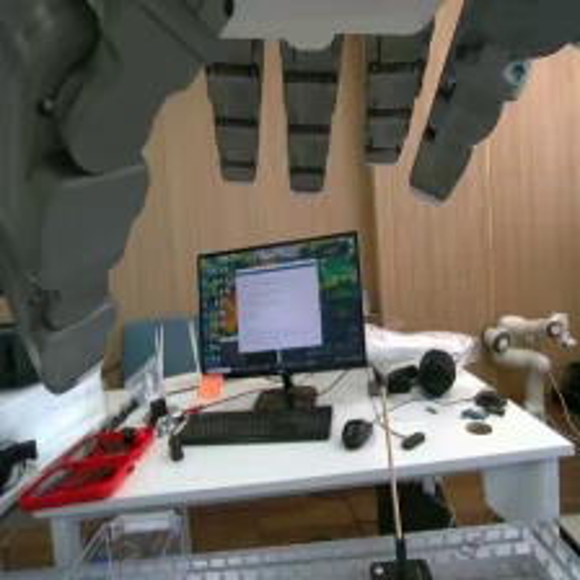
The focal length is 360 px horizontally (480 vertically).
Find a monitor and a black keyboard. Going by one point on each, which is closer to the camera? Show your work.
Monitor: pixel (288, 309), depth: about 112.2 cm
Black keyboard: pixel (314, 423), depth: about 94.7 cm
Compare the depths: 94.7 < 112.2
Answer: black keyboard
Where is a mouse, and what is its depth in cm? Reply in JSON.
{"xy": [356, 433], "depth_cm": 84.2}
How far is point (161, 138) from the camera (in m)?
2.755
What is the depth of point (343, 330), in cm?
108.8
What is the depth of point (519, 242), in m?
2.561
